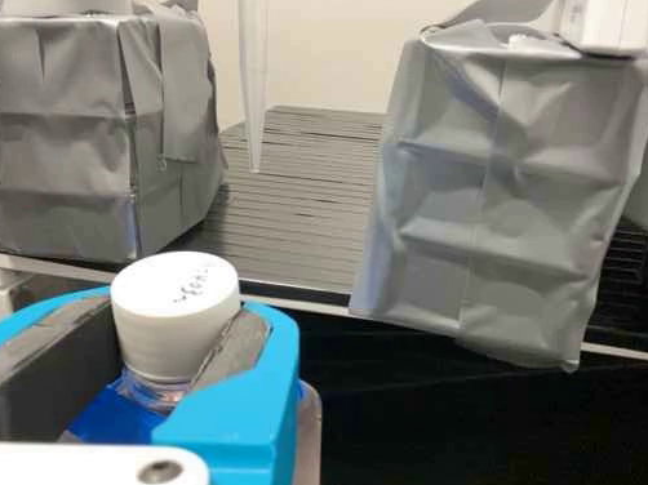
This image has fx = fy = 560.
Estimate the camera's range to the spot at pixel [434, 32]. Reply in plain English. The z-distance from the camera to the spot at pixel [434, 32] is 195 millimetres.
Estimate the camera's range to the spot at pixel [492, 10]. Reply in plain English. The z-distance from the camera to the spot at pixel [492, 10] is 240 millimetres.
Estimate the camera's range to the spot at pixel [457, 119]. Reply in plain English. The z-distance from the camera to the spot at pixel [457, 119] is 196 millimetres.
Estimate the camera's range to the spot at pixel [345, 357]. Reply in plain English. The z-distance from the camera to the spot at pixel [345, 357] is 494 millimetres.
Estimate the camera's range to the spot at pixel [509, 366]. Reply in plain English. The z-distance from the camera to the spot at pixel [509, 366] is 485 millimetres.
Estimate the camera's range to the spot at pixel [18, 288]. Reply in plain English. The z-distance from the camera to the spot at pixel [18, 288] is 321 millimetres.
